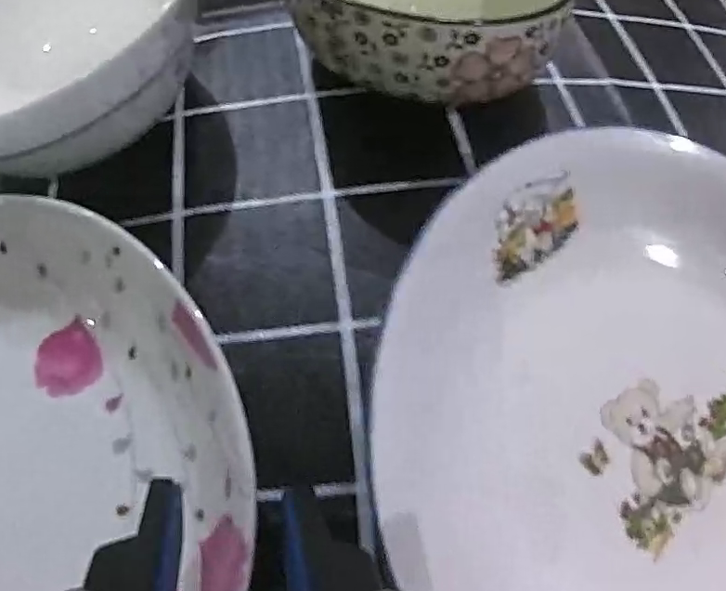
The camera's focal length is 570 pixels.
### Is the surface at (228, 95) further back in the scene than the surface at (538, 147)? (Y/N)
Y

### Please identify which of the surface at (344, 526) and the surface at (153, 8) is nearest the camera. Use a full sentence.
For the surface at (344, 526) versus the surface at (153, 8), closer to the camera is the surface at (344, 526).

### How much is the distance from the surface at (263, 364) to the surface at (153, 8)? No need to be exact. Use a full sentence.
The actual distance between the surface at (263, 364) and the surface at (153, 8) is close to 140mm.

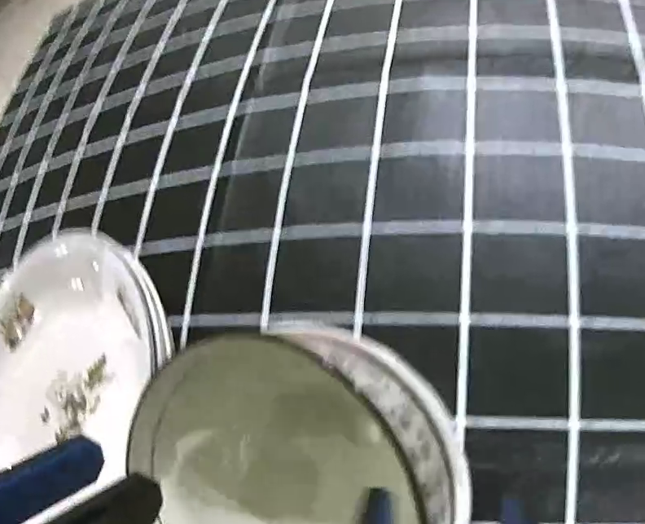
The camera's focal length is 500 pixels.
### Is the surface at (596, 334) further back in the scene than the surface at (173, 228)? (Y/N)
N

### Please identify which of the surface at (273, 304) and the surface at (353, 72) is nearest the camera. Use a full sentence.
For the surface at (273, 304) versus the surface at (353, 72), closer to the camera is the surface at (273, 304).

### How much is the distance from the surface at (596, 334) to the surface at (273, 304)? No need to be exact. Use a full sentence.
The actual distance between the surface at (596, 334) and the surface at (273, 304) is close to 149mm.

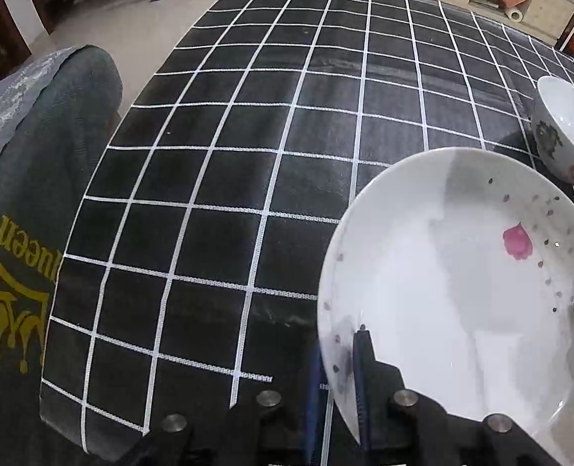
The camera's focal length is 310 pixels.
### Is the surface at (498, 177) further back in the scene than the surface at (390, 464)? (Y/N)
Y

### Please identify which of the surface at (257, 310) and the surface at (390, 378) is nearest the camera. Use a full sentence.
For the surface at (257, 310) versus the surface at (390, 378), closer to the camera is the surface at (390, 378).

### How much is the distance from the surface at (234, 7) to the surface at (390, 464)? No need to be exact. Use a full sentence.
The actual distance between the surface at (234, 7) and the surface at (390, 464) is close to 448mm.

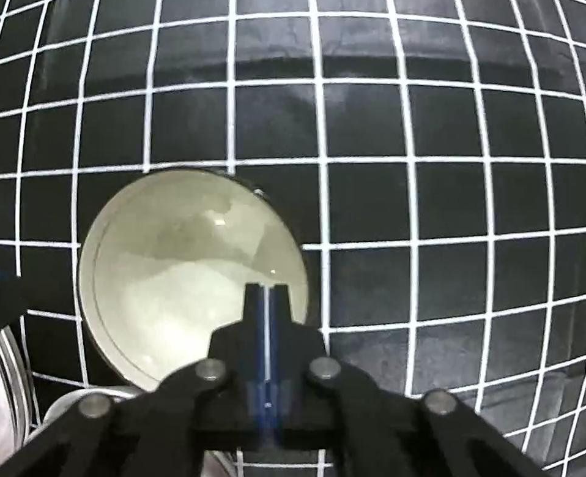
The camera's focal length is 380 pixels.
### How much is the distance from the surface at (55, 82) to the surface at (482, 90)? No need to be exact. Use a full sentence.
The actual distance between the surface at (55, 82) and the surface at (482, 90) is close to 338mm.

